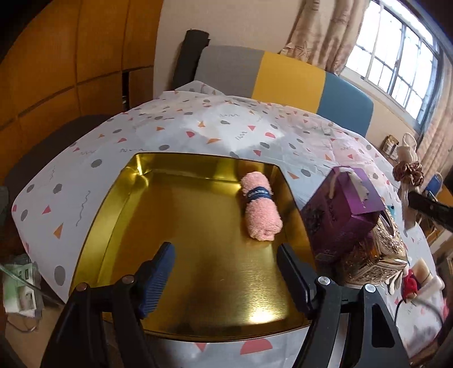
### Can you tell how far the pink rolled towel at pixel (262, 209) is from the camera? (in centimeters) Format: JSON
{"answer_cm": 24.6}

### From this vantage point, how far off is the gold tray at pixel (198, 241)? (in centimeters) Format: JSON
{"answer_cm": 23.9}

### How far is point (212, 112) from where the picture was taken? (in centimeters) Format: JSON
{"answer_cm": 53.1}

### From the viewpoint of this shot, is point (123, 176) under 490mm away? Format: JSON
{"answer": true}

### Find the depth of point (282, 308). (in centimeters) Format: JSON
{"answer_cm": 18.3}

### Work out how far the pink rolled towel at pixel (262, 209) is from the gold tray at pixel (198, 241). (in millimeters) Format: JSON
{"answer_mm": 101}

